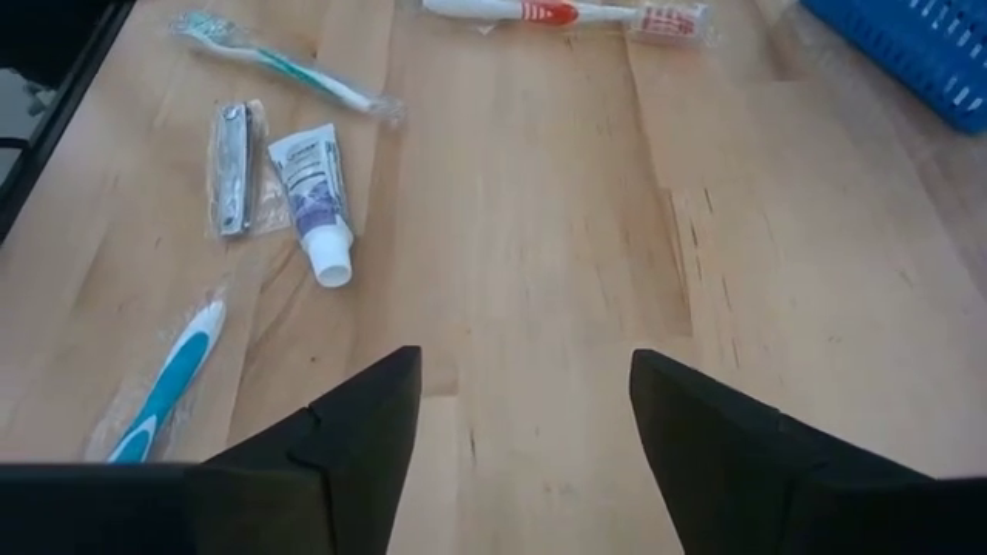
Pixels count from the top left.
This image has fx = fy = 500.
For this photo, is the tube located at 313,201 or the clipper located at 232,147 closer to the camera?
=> tube
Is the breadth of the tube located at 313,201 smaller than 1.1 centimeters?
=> Nope.
